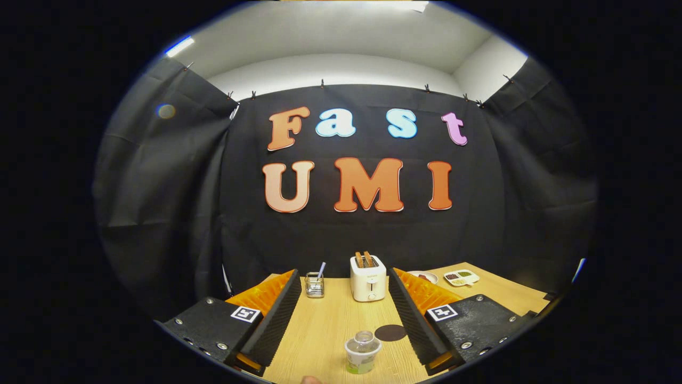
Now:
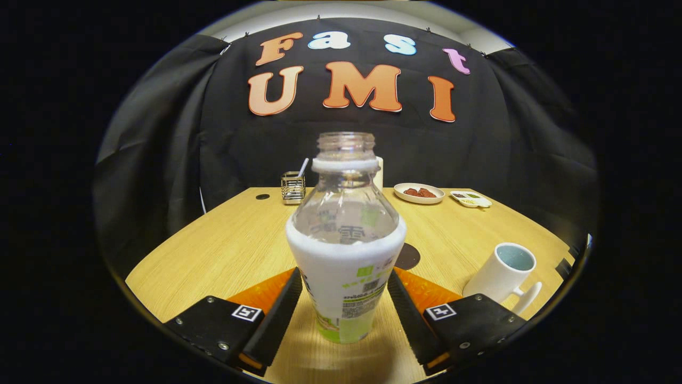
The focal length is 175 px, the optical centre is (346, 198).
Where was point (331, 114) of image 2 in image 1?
[342, 218]
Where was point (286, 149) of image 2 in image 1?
[303, 244]
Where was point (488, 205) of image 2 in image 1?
[476, 280]
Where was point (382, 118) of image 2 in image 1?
[386, 218]
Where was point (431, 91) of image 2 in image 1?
[430, 180]
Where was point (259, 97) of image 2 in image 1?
[275, 192]
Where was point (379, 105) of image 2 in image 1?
[384, 207]
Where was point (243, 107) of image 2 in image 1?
[260, 196]
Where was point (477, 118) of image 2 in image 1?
[472, 196]
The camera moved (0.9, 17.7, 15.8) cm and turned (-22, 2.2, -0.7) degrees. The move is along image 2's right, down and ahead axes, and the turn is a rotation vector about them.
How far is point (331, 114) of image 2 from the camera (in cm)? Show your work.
Match in image 1: (342, 218)
Lens distortion: too large to triangulate
Estimated depth ≈ 64.8 cm
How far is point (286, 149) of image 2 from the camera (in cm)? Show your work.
Match in image 1: (303, 244)
Lens distortion: too large to triangulate
Estimated depth ≈ 69.4 cm
